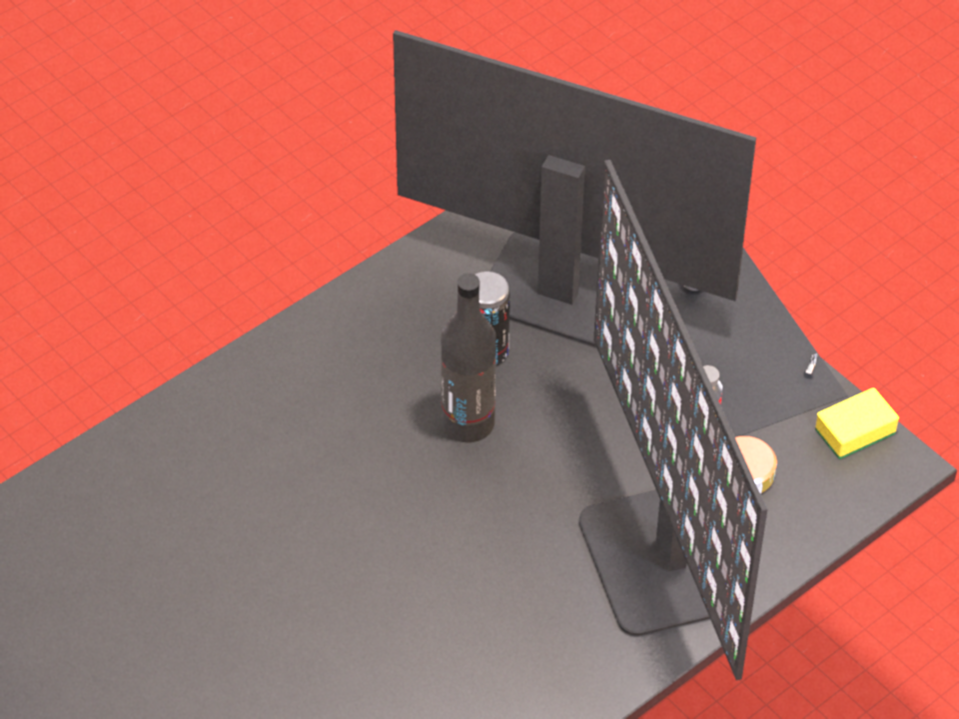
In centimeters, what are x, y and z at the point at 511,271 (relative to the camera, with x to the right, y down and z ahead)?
(4.8, -13.1, 389.3)

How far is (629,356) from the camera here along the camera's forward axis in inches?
136.15

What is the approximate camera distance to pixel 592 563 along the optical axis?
356.8cm

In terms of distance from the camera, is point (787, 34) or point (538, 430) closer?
point (538, 430)

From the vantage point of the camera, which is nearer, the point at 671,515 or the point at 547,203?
the point at 671,515

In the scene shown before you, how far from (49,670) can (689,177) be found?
1.089m

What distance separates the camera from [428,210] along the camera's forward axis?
4989mm

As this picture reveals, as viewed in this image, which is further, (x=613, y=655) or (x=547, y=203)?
(x=547, y=203)

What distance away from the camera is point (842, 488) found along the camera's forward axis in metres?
3.652

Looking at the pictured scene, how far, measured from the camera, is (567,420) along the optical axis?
12.226 ft

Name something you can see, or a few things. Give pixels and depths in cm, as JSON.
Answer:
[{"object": "monitor", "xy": [686, 454], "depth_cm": 328.2}]

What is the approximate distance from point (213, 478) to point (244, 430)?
0.307 ft

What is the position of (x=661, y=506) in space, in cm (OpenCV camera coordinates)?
(24.4, 19.7, 350.8)

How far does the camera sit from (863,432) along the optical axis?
366.8 centimetres

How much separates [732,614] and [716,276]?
651mm

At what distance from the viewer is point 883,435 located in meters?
3.700

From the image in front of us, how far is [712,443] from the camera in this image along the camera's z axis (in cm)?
315.2

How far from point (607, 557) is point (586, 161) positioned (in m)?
0.554
